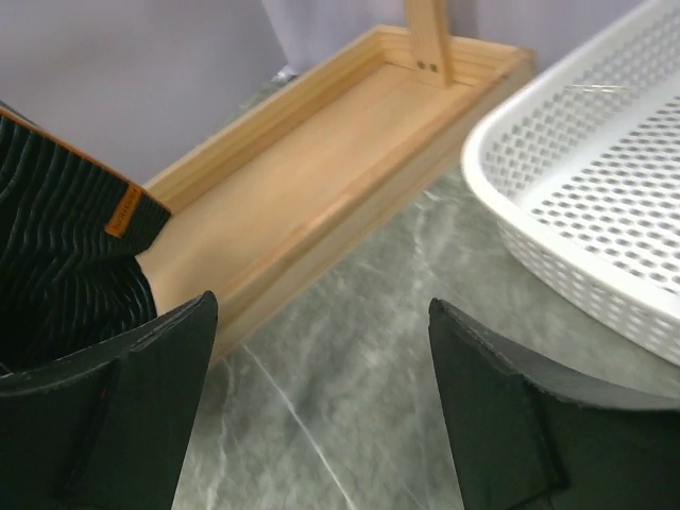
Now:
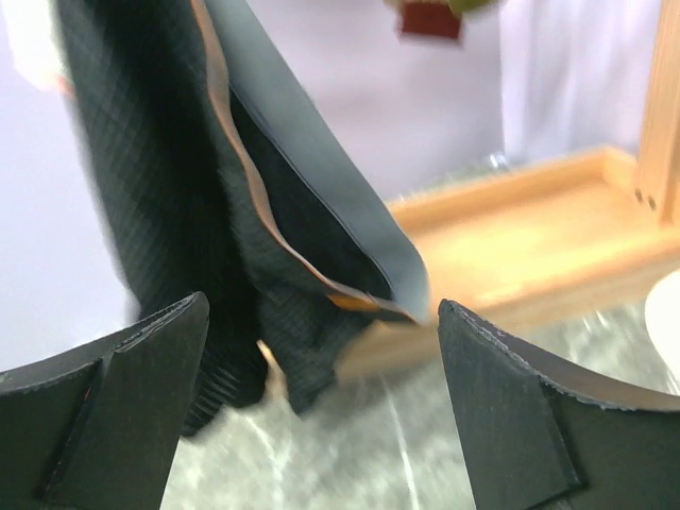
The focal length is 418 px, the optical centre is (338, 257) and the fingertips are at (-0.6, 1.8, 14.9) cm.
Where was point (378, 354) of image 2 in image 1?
[232, 323]
